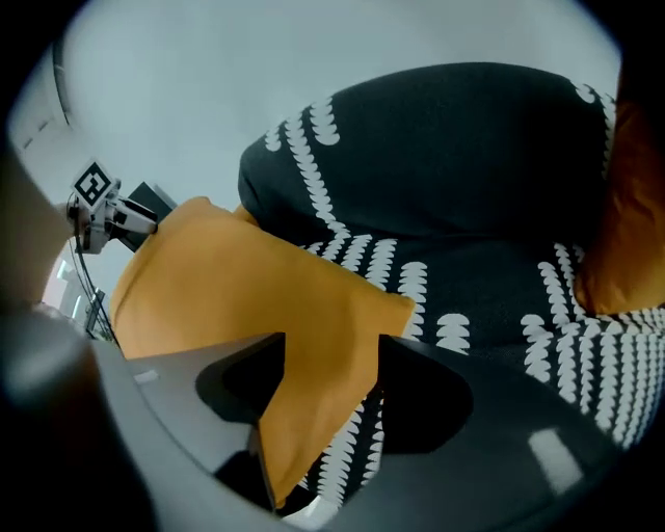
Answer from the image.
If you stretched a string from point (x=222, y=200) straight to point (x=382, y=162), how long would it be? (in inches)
27.2 in.
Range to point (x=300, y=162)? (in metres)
0.271 m.
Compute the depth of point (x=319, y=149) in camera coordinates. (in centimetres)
24.3 cm.
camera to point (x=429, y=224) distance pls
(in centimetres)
26.5 cm.
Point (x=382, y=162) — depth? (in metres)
0.220 m.
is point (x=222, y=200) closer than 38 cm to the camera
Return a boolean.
False
